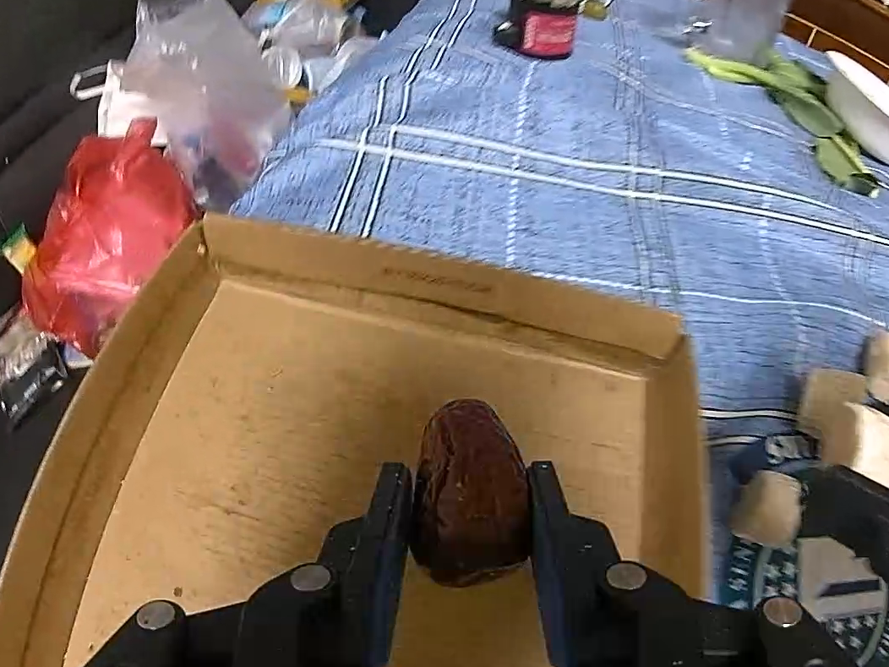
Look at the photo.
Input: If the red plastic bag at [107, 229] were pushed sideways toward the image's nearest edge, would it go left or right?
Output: left
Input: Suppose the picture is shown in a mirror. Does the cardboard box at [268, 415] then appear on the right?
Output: yes
